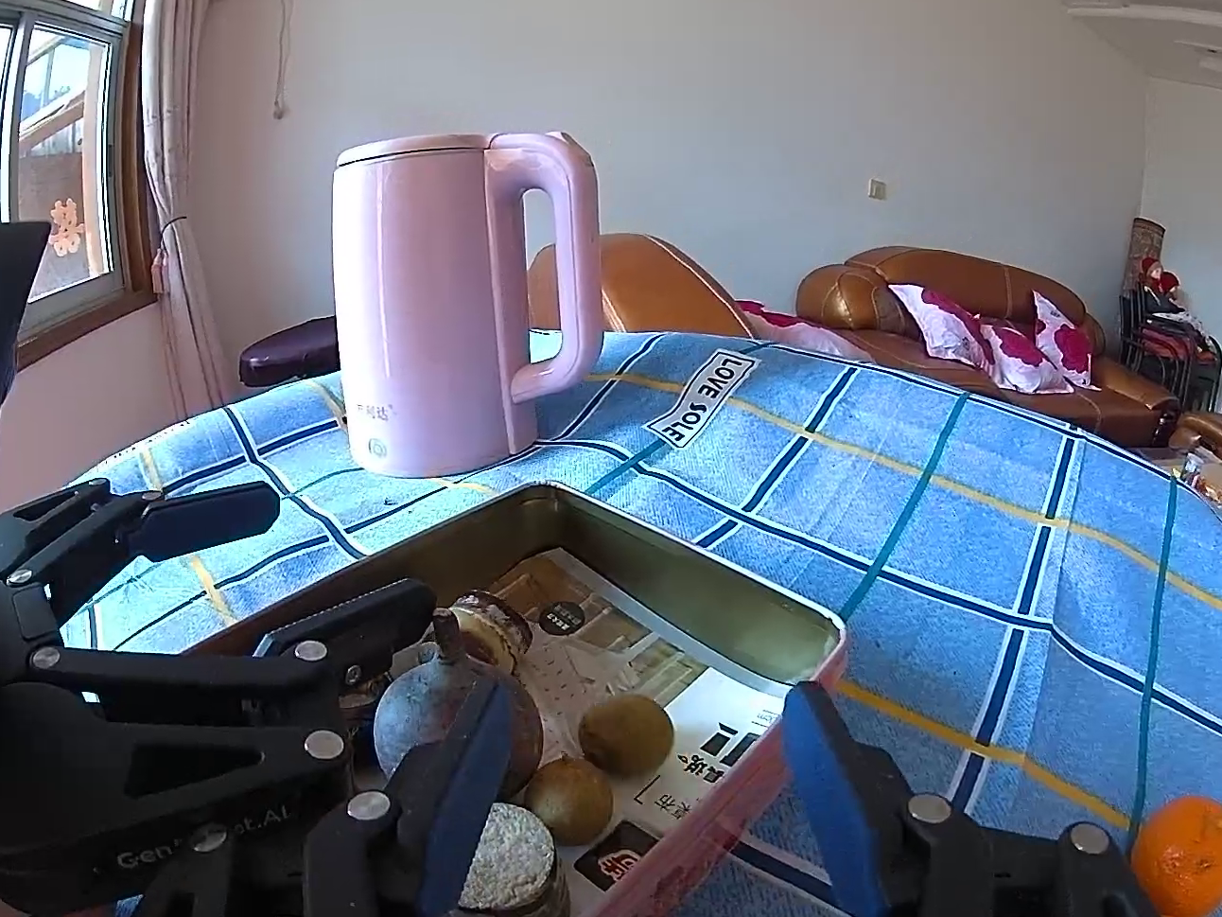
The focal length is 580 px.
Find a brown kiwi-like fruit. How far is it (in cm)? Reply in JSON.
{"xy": [624, 732], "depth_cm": 17.1}
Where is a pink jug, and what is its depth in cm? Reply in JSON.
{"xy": [429, 241], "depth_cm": 28.5}
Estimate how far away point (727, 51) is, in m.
1.71
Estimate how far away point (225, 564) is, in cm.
25.2
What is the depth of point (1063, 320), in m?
2.21
